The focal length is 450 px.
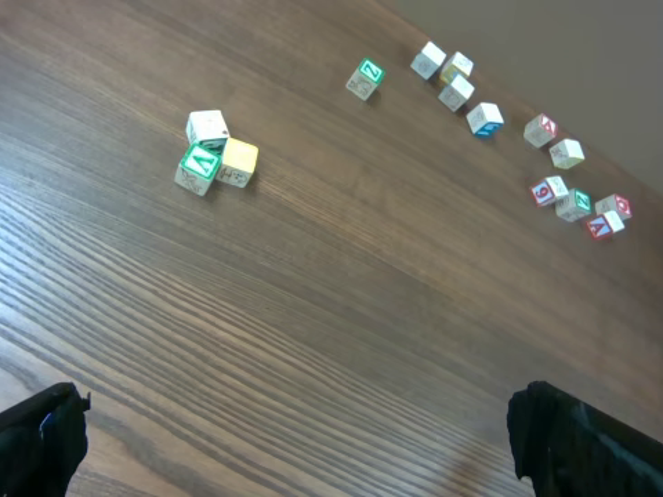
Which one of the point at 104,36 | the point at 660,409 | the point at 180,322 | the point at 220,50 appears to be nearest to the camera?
the point at 180,322

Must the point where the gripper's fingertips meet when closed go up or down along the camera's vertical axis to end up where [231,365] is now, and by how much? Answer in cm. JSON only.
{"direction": "down", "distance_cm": 6.2}

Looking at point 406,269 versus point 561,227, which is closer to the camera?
point 406,269

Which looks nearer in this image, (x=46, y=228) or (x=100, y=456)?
(x=100, y=456)

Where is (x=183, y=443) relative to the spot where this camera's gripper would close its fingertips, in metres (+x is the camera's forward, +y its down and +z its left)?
(0.232, 0.112, 0.105)

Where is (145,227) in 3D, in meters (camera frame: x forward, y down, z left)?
(0.374, -0.018, 0.159)

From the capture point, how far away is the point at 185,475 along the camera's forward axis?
32.1 cm

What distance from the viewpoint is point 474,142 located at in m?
0.610

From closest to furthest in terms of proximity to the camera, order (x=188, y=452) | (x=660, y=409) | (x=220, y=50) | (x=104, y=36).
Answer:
(x=188, y=452)
(x=104, y=36)
(x=220, y=50)
(x=660, y=409)

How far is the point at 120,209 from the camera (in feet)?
1.214

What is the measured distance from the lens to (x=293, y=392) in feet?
1.243

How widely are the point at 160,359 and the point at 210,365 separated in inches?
1.55

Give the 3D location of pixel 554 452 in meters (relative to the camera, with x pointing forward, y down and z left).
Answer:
(0.086, 0.038, -0.042)

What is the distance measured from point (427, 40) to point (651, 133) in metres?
0.360

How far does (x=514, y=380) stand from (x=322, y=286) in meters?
0.237

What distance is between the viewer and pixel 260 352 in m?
0.379

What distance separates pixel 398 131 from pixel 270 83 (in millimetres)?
166

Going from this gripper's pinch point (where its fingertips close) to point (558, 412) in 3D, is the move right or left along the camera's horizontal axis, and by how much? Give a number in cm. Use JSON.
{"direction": "right", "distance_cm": 4.9}

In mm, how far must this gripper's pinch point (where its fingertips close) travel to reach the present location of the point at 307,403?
303

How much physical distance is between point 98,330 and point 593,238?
63.3 cm

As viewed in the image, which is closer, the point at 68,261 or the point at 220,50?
the point at 68,261

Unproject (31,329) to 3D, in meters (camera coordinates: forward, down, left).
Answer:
(0.310, 0.059, 0.218)

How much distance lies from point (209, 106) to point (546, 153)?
493 mm

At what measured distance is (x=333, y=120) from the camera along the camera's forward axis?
51.4 cm

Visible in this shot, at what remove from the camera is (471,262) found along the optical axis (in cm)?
52.6

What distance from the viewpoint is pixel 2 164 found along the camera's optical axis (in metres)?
0.341

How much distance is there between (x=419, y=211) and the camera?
520 millimetres
